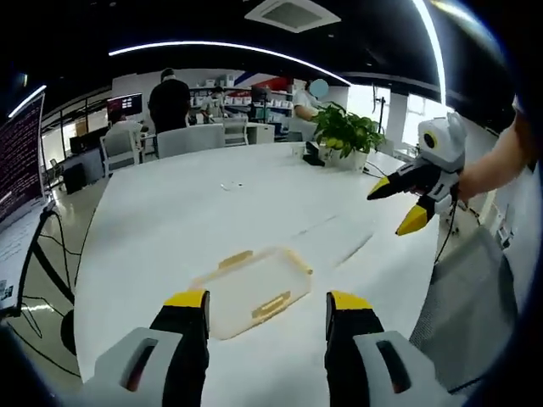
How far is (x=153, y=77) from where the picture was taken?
11.347ft

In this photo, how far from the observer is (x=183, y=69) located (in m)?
3.959

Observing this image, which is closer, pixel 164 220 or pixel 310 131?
pixel 164 220

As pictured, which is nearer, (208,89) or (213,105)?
(213,105)

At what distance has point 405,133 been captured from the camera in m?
4.233

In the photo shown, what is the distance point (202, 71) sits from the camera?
4357 millimetres

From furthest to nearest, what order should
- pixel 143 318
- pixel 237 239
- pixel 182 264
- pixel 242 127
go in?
1. pixel 242 127
2. pixel 237 239
3. pixel 182 264
4. pixel 143 318

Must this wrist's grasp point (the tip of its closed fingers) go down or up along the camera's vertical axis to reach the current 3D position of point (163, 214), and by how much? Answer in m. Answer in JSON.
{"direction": "up", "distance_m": 0.040}

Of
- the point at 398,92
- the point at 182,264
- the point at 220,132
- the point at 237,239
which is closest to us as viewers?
the point at 182,264

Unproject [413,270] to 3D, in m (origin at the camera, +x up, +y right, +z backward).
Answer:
(-0.130, 0.313, -0.278)

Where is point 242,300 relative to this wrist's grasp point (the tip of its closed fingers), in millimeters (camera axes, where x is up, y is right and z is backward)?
(-80, -36, -109)

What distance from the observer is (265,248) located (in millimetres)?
335

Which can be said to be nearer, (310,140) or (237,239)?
(237,239)

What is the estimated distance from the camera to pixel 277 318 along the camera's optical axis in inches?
8.38

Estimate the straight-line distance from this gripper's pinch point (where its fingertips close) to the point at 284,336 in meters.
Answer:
0.131

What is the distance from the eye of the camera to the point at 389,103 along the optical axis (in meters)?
4.362

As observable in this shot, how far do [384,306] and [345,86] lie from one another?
7638mm

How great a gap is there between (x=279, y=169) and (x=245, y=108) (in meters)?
5.855

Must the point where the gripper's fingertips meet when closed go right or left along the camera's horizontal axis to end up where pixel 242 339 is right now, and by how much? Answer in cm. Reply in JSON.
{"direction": "left", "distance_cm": 3.1}

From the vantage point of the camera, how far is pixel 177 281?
0.248 m

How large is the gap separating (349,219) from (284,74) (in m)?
7.195

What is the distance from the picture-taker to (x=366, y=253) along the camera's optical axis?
327mm

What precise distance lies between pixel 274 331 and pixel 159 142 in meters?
1.104

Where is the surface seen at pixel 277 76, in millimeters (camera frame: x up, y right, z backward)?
(5208, 350, -5597)

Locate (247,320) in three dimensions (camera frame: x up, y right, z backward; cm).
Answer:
(-14.7, -2.9, -20.7)

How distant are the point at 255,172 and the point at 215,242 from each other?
1.361 ft

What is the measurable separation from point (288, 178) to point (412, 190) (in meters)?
0.463
